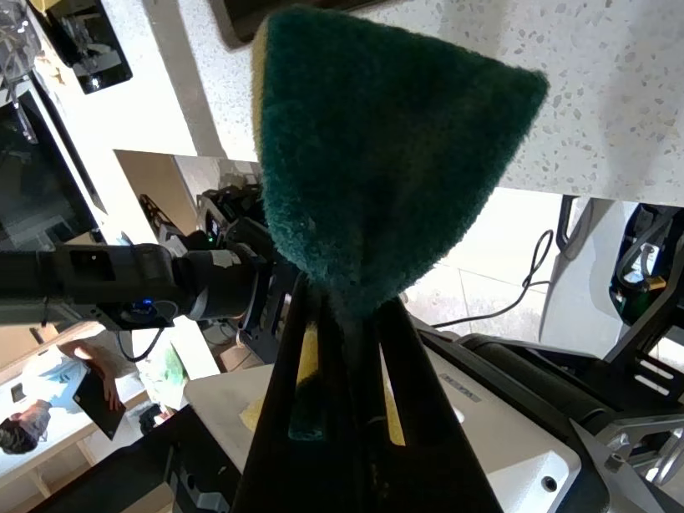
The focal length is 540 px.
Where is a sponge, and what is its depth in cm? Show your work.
Position in the image: (392, 114)
Edges: (325, 290), (411, 33)
Apparent span = √((411 − 325)² + (290 − 33)²) = 271 px
Real span ≈ 4.9 cm
Distance = focal length × real span / apparent span = 540 × 4.9 / 271 = 9.8 cm
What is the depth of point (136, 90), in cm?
70.4
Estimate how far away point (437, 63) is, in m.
0.10
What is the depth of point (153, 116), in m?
0.71
